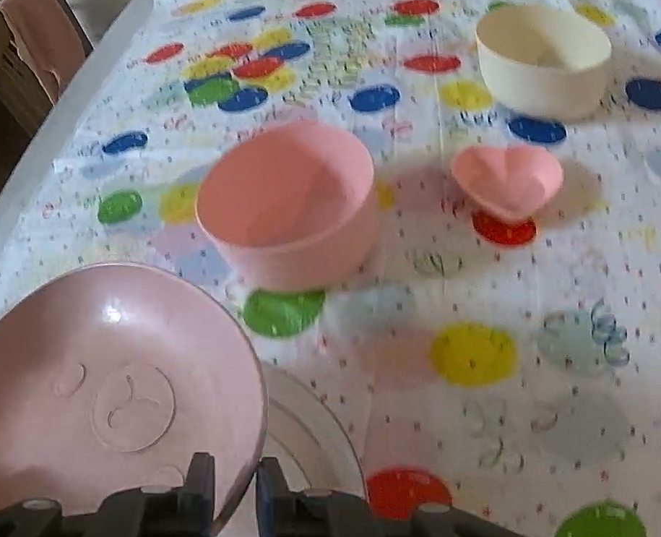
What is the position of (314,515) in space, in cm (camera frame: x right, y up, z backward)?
(-0.2, -4.5, -9.2)

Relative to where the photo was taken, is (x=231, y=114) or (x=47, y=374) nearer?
(x=47, y=374)

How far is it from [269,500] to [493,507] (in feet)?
0.600

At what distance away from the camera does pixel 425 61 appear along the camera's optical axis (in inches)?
18.22

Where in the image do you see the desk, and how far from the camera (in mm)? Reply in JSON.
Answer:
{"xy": [607, 355], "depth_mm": 273}

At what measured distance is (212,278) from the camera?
357 millimetres

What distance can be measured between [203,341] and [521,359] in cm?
18.4

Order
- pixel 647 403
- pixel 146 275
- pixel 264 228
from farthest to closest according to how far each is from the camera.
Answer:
pixel 264 228, pixel 647 403, pixel 146 275

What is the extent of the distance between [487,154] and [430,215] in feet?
0.207

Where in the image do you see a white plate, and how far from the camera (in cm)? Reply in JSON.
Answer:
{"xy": [318, 428], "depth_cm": 25.2}

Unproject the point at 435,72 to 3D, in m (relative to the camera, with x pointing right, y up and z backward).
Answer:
(0.096, 0.172, -0.447)

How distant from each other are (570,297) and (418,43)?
0.301 m

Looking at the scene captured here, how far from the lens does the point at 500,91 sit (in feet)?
1.290

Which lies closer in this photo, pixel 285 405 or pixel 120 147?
pixel 285 405

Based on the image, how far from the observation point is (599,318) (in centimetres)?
28.8

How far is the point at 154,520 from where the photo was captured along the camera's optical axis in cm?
8.7

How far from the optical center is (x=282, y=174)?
37.0cm

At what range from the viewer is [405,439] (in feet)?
0.873

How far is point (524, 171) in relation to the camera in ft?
1.165
